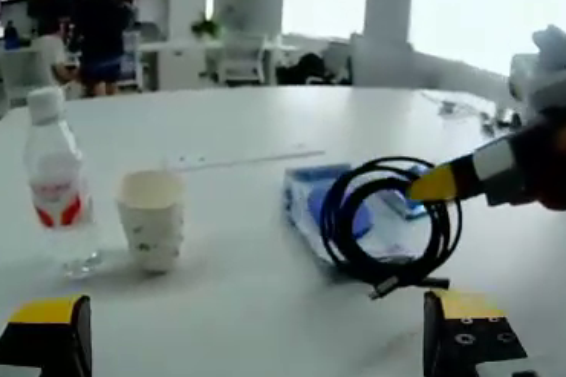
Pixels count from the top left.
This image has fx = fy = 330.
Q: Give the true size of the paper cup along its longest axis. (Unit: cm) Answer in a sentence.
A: Measured along its longest side, the paper cup is about 9.7 centimetres.
